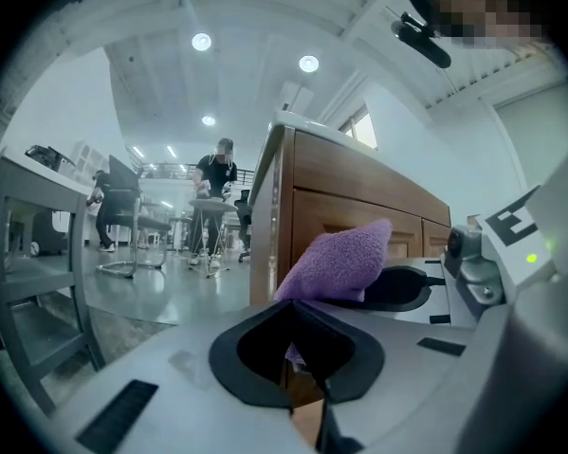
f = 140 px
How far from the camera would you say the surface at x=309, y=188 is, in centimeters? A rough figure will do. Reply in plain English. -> I'd say 15 cm.
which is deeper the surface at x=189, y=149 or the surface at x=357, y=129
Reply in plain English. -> the surface at x=189, y=149
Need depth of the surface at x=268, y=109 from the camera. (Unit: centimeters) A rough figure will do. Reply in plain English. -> I'd estimate 396 cm.
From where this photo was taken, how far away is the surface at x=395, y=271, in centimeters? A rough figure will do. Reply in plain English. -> Roughly 11 cm.
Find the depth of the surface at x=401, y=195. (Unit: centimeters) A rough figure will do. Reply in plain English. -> Looks like 20 cm.
